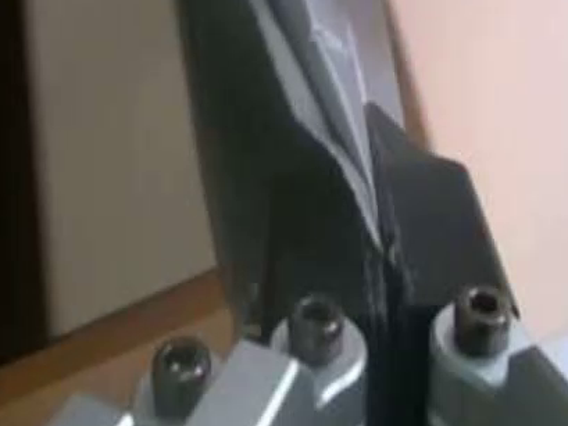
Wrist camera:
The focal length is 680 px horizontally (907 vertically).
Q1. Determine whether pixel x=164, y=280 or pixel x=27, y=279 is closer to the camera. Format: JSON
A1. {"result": "pixel x=164, y=280"}

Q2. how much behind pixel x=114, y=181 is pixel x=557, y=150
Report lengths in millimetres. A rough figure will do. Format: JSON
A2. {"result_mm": 267}

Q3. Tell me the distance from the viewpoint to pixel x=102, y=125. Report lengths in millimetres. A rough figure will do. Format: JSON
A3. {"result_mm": 309}

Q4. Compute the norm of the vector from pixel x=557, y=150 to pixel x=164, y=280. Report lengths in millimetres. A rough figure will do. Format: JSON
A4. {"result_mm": 406}

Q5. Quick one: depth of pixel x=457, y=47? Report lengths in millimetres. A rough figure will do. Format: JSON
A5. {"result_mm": 610}

